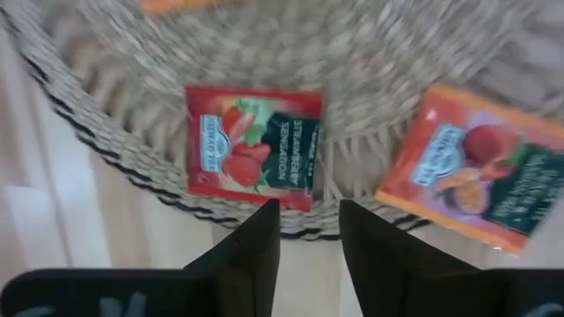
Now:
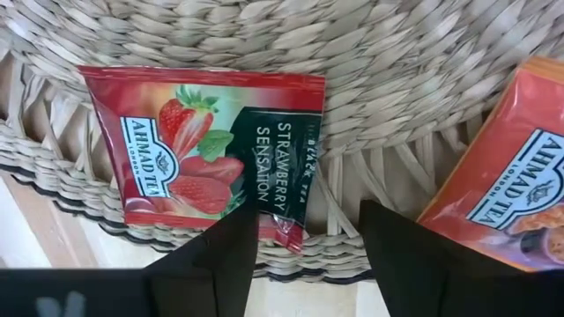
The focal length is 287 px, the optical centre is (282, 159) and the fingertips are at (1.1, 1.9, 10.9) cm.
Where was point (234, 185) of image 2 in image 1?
[264, 164]
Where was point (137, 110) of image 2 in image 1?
[211, 111]
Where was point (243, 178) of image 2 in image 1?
[270, 158]
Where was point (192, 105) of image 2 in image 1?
[244, 109]
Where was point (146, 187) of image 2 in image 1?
[207, 163]
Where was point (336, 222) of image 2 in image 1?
[329, 190]
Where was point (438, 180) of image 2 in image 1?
[392, 156]
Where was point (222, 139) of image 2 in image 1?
[259, 131]
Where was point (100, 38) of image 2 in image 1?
[190, 66]
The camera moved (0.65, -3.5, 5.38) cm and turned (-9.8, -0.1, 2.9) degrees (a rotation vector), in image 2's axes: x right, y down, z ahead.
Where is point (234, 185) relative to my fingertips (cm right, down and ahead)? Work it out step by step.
Same point in image 1: (264, 164)
Lens distortion: small
Corrected for the turn = (264, 164) rotated by (9.8, 0.1, -2.9) degrees = (263, 115)
Disparity in y = 115 - 185 = -70 px
Pixels from centre = 115 - 159 = -44 px
Depth = (focal length * move down - pixels from centre * move ahead) / disparity = (287 * (-3.5) - (-44) * 5.38) / (-70) = (-1004.5 - (-236.72)) / (-70) = -767.78 / (-70) = 11.0 cm
Right of the camera = (x - centre x) * depth / focal length = (234 - 282) * 11.0 / 287 = -1.8 cm
Down from the camera = (y - centre y) * depth / focal length = (185 - 159) * 11.0 / 287 = 1.0 cm
From the fingertips = (right, down, depth) - fingertips = (-1.8, 1.0, 11.0) - (1.1, 1.9, 10.9) = (-2.9, -0.9, 0.1) cm
Would the fingertips close on that exact spot? maybe
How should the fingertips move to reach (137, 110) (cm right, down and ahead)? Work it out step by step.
Same point in image 1: (211, 111)
Lens distortion: small
Corrected for the turn = (211, 111) rotated by (9.8, 0.1, -2.9) degrees = (205, 62)
Disparity in x = 205 - 137 = 68 px
Pixels from centre = 205 - 282 = -77 px
Depth = (focal length * move right - pixels from centre * move ahead) / disparity = (287 * 0.65 - (-77) * 5.38) / 68 = (186.55 - (-414.26)) / 68 = 600.81 / 68 = 8.8 cm
Right of the camera = (x - centre x) * depth / focal length = (137 - 282) * 8.8 / 287 = -4.4 cm
Down from the camera = (y - centre y) * depth / focal length = (110 - 159) * 8.8 / 287 = -1.5 cm
From the fingertips = (right, down, depth) - fingertips = (-4.4, -1.5, 8.8) - (1.1, 1.9, 10.9) = (-5.5, -3.4, -2.1) cm
Would the fingertips close on that exact spot? no
